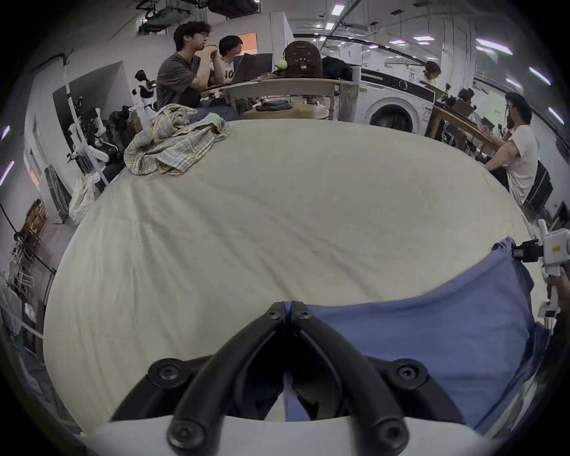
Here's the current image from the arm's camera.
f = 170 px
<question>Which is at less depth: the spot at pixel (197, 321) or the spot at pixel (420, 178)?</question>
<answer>The spot at pixel (197, 321).</answer>
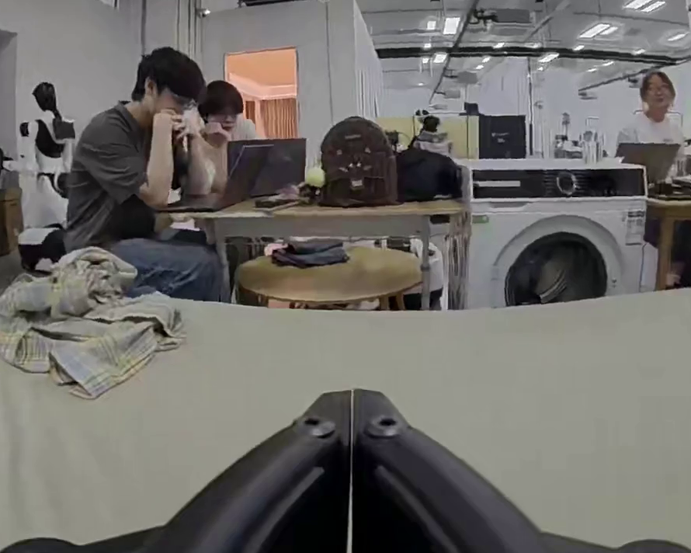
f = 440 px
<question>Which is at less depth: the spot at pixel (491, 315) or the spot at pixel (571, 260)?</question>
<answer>The spot at pixel (491, 315).</answer>
